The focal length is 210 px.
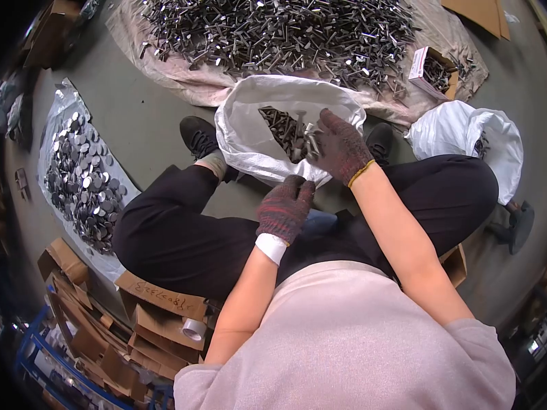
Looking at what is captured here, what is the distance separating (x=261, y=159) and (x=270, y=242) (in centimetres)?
15.9

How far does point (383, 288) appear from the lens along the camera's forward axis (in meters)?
0.254

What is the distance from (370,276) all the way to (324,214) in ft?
0.777

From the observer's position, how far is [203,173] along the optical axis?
1.440 ft

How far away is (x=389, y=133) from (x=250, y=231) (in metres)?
0.479

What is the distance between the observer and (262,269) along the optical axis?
32.0 cm

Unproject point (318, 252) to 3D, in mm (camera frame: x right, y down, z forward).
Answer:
(80, 85, 361)

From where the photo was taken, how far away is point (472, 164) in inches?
8.57

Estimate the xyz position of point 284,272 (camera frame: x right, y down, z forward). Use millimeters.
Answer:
(17, 116, 352)

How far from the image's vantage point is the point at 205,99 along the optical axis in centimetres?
52.8

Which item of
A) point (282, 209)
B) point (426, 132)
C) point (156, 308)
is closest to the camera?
point (282, 209)

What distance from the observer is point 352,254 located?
34.8 cm

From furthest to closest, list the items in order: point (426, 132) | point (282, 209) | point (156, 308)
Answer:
1. point (156, 308)
2. point (426, 132)
3. point (282, 209)

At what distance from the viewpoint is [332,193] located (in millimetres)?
615

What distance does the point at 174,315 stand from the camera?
27.87 inches

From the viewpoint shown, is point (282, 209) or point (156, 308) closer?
point (282, 209)

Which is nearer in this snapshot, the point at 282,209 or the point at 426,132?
the point at 282,209

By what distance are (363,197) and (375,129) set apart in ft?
1.150

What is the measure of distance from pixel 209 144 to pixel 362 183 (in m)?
0.398

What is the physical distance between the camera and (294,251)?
1.209ft

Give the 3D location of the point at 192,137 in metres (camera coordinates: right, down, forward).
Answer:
(-0.233, -0.192, 0.545)

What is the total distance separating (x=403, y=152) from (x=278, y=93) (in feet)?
1.542
